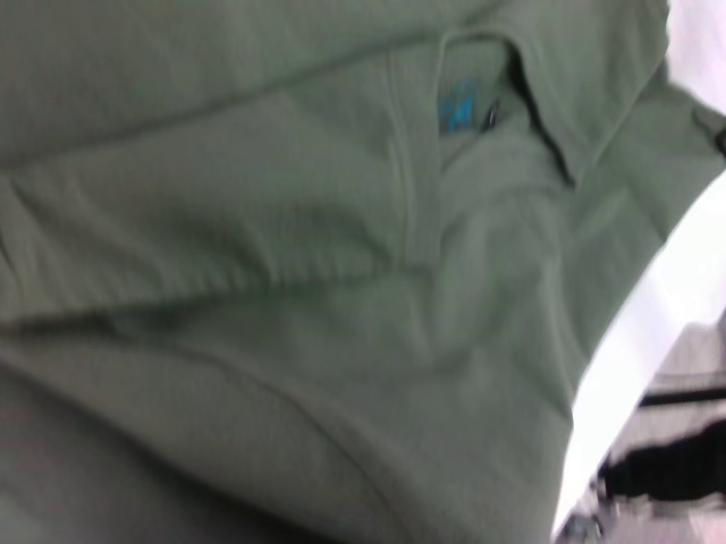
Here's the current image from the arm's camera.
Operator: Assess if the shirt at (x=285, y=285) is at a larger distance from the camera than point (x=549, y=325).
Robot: No.
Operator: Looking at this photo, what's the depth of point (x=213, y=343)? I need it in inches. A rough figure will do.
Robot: Roughly 9 in.
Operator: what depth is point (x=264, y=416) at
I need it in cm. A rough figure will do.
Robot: Roughly 23 cm.
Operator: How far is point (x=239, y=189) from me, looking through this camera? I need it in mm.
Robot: Roughly 236 mm.
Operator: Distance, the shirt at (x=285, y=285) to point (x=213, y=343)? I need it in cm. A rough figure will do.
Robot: Roughly 4 cm.
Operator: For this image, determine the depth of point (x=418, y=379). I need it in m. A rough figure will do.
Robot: Roughly 0.29 m.
